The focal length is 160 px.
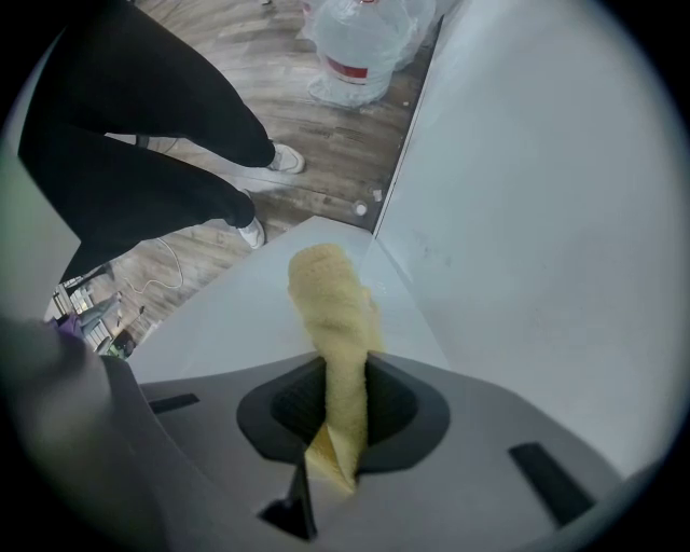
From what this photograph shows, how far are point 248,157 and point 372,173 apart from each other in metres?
0.500

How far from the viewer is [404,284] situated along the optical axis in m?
0.301

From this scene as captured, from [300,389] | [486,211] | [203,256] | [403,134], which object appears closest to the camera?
[300,389]

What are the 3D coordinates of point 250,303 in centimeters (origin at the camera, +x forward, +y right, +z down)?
(14.1, -9.2, 2.8)

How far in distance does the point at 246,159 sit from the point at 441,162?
0.608 m

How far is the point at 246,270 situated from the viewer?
0.616ft

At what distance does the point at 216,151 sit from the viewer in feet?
1.131

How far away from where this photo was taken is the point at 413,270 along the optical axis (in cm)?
31.7

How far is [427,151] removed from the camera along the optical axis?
352 mm

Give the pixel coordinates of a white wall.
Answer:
[538,216]

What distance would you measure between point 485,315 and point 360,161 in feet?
2.382

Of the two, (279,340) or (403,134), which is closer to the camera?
(279,340)

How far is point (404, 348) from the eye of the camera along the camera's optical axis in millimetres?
149

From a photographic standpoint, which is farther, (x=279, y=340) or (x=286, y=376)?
(x=279, y=340)

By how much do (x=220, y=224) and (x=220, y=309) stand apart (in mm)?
898

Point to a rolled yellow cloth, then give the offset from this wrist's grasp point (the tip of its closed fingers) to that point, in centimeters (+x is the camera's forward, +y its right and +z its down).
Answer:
[329, 302], offset (-0.6, -0.4, -3.5)

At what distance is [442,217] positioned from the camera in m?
0.256

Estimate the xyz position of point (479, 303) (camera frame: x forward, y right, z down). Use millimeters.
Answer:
(151, 149, 32)

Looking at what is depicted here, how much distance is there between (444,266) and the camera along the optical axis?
226 mm
